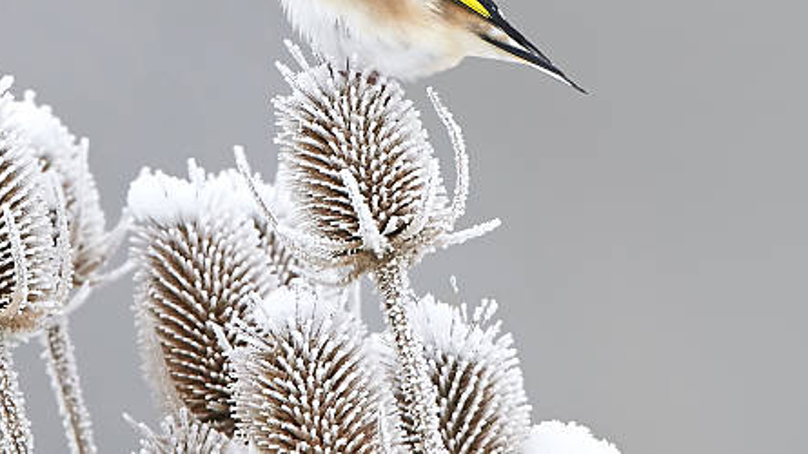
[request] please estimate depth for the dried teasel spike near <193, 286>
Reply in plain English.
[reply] The camera is 61.7 cm from the dried teasel spike near <193, 286>.
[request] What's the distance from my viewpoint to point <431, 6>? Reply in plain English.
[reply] About 68.1 cm.
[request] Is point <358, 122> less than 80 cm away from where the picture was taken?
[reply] yes
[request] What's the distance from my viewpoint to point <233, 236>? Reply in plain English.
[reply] It's 62.5 cm away.
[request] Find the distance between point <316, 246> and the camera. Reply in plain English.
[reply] I'd say 58.3 cm.
